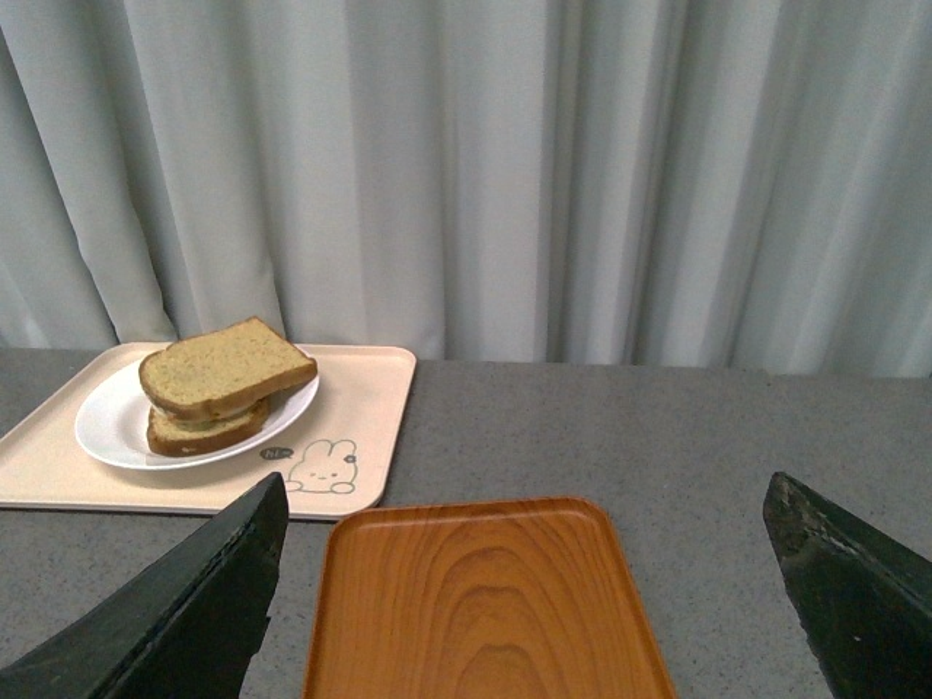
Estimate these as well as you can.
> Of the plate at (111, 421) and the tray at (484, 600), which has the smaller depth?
The tray.
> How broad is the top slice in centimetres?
About 14 cm, judging by the image.
